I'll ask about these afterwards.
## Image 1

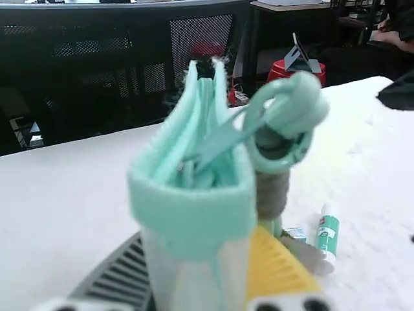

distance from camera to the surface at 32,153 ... 426 mm.
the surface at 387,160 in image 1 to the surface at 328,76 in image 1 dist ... 1293 mm.
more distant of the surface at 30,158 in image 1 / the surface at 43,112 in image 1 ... The surface at 43,112 in image 1.
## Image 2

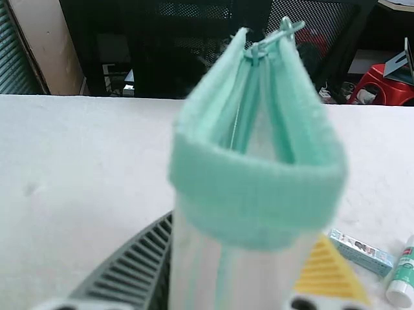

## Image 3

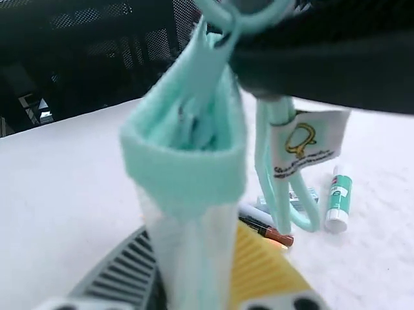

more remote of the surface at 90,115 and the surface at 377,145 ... The surface at 90,115.
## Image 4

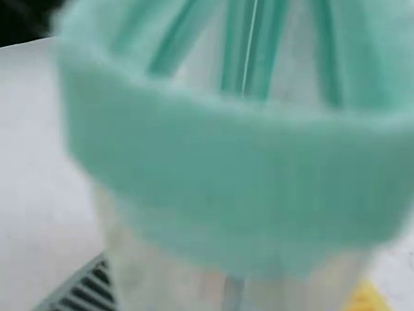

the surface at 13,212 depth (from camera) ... 278 mm.
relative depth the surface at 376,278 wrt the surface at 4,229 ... -39 mm.
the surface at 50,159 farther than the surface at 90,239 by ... 48 mm.
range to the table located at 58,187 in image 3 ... 342 mm.
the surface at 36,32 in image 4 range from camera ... 591 mm.
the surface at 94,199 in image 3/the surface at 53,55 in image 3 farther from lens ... The surface at 53,55 in image 3.
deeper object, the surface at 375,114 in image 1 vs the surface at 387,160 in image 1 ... The surface at 375,114 in image 1.
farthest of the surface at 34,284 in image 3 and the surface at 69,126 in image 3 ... The surface at 69,126 in image 3.
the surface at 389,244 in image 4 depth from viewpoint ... 212 mm.
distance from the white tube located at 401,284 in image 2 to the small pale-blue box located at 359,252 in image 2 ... 39 mm.
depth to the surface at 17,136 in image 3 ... 421 mm.
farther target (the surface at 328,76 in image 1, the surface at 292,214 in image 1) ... The surface at 328,76 in image 1.
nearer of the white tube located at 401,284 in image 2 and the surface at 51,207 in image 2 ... The white tube located at 401,284 in image 2.
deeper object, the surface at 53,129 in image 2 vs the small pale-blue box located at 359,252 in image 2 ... The surface at 53,129 in image 2.
